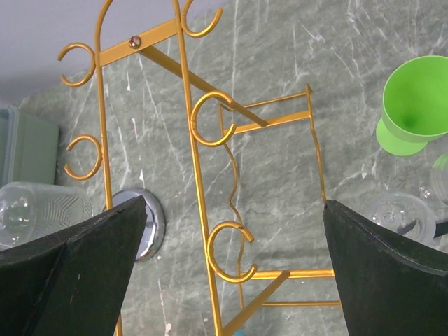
The off-center distance of the gold rack at pixel (133, 43) from the gripper centerline is 7.6 centimeters left.
To be level with the gold rack at pixel (133, 43), the gripper must still advance 12.8 centimeters.
